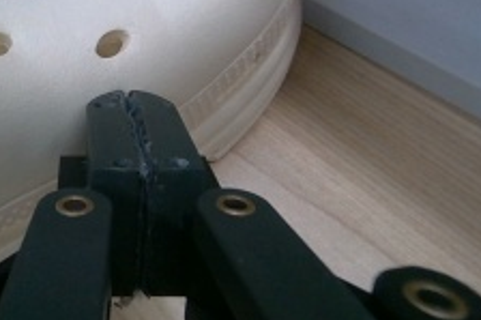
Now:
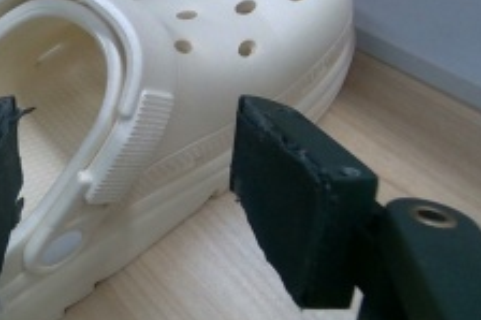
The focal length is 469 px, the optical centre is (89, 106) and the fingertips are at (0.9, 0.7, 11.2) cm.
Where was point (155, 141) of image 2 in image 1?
out of view
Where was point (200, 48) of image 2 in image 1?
[27, 45]
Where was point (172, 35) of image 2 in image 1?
out of view
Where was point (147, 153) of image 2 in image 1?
out of view
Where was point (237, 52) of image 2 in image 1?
[93, 51]
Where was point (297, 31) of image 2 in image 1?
[199, 13]
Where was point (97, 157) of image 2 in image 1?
out of view
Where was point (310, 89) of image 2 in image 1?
[229, 94]
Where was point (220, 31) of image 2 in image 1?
[72, 13]
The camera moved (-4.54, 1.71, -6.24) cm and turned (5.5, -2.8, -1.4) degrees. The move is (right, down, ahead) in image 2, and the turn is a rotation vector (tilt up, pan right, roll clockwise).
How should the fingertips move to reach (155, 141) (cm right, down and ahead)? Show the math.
Same point in image 1: out of view, so can't triangulate
Depth ~ 13.7 cm
Right of the camera = (x - centre x) * depth / focal length = (155 - 89) * 13.7 / 469 = 1.9 cm
Down from the camera = (y - centre y) * depth / focal length = (141 - 106) * 13.7 / 469 = 1.0 cm
Offset = (right, down, depth) - fingertips = (1.9, 1.0, 13.7) - (0.9, 0.7, 11.2) = (1.0, 0.3, 2.5) cm
Between the fingers? no
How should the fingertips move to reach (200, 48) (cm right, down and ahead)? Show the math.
Same point in image 1: (27, 45)
Lens distortion: small
Without the rotation = (27, 45) rotated by (-5.5, 2.8, 1.4) degrees = (52, 89)
Shift in x = 52 - 200 = -148 px
Pixels from centre = 52 - 89 = -37 px
Depth = (focal length * move right - pixels from centre * move ahead) / shift = (469 * (-4.54) - (-37) * (-6.24)) / (-148) = (-2129.26 - 230.88) / (-148) = -2360.14 / (-148) = 15.9 cm
Right of the camera = (x - centre x) * depth / focal length = (200 - 89) * 15.9 / 469 = 3.8 cm
Down from the camera = (y - centre y) * depth / focal length = (48 - 106) * 15.9 / 469 = -2.0 cm
Offset = (right, down, depth) - fingertips = (3.8, -2.0, 15.9) - (0.9, 0.7, 11.2) = (2.9, -2.7, 4.7) cm
Between the fingers? no
